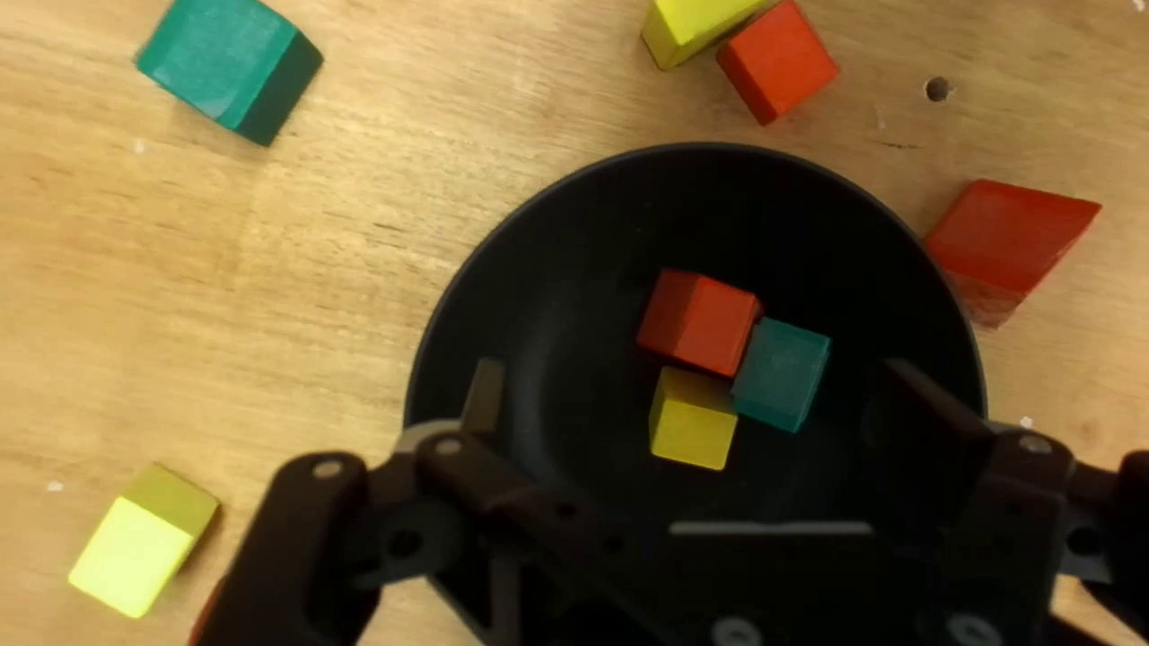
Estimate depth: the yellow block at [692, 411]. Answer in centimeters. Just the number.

22.6

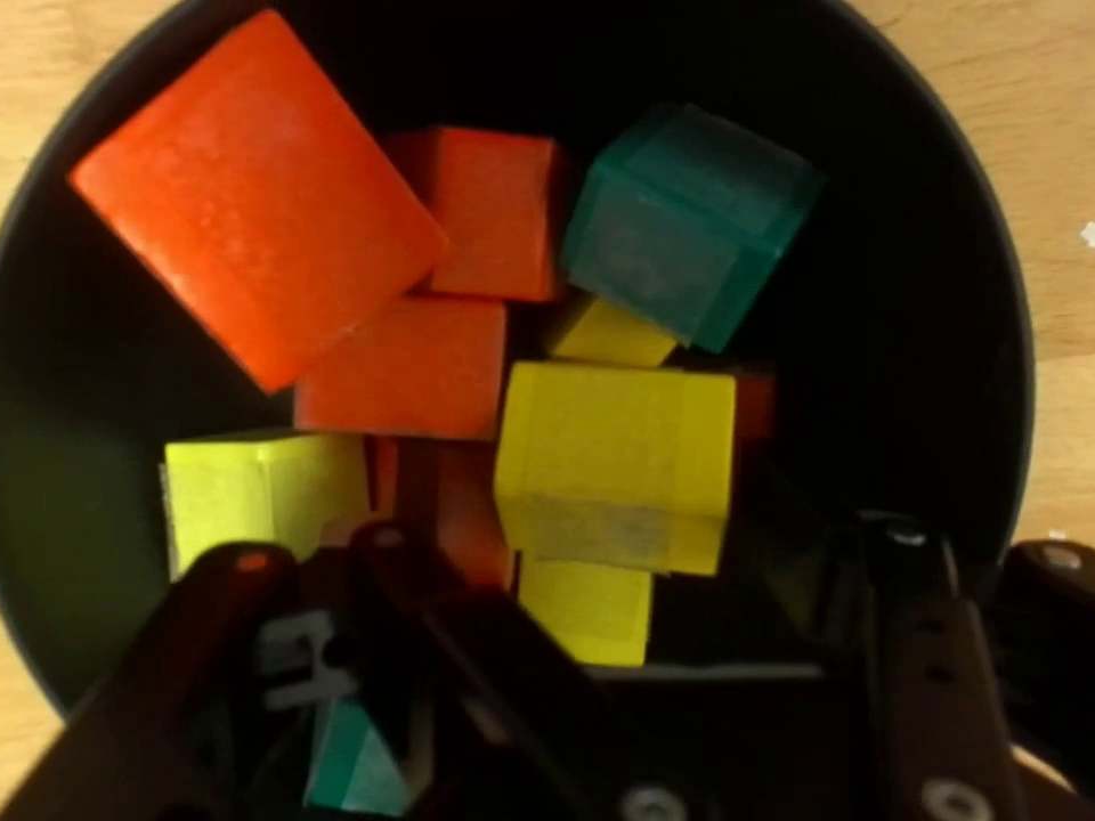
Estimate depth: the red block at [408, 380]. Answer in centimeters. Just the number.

14.8

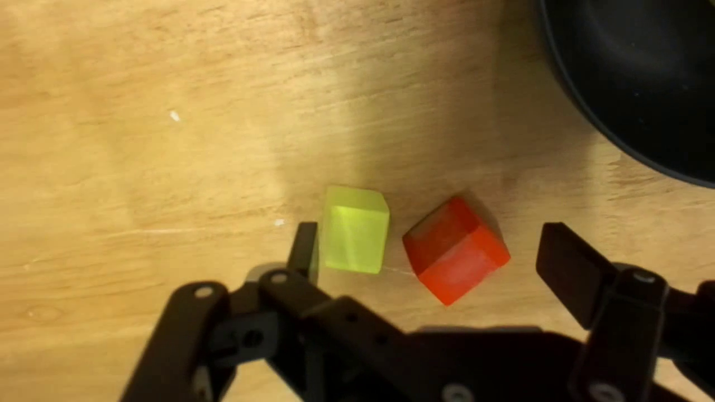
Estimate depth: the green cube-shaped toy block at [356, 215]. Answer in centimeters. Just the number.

19.0

